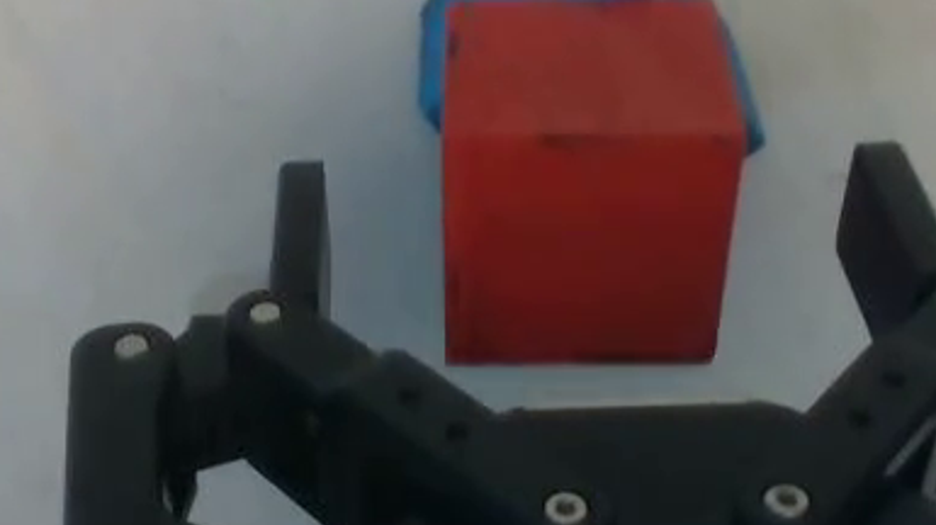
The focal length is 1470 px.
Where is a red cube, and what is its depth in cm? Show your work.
Position in the image: (591, 113)
Endpoints: (594, 1), (594, 360)
Size in the image = 360 - 1 = 359 px
Physical size ≈ 6.4 cm
Distance = focal length × physical size / size in the image = 1470 × 6.4 / 359 = 26.2 cm
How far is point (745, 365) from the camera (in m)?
0.39
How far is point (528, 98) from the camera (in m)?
0.24
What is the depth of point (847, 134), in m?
0.34
